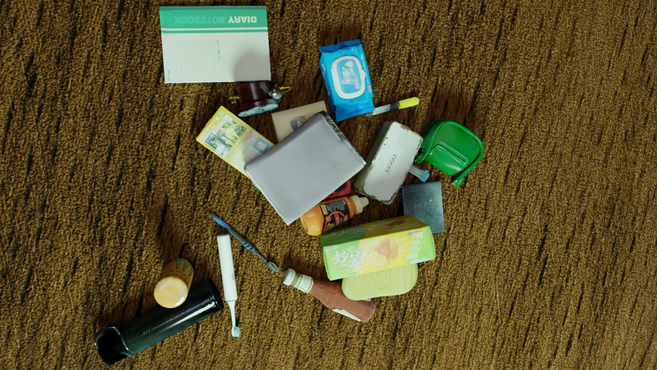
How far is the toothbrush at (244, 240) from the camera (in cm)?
98.5
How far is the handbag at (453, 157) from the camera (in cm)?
102.4
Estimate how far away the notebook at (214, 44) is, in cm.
94.0
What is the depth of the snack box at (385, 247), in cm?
95.2
